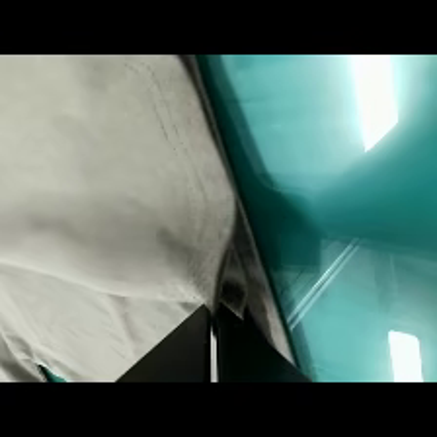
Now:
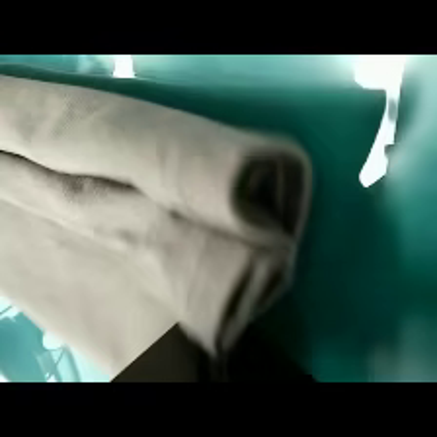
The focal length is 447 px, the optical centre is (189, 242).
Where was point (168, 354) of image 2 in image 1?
on the gripper
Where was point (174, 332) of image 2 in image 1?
on the gripper
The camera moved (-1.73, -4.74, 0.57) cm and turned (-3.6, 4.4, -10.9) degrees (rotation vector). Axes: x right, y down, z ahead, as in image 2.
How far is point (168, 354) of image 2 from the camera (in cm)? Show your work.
Match in image 1: it moves with the camera, so can't triangulate
Estimated depth ≈ 12.1 cm
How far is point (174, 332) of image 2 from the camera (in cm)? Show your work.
Match in image 1: it moves with the camera, so can't triangulate
Estimated depth ≈ 13.7 cm
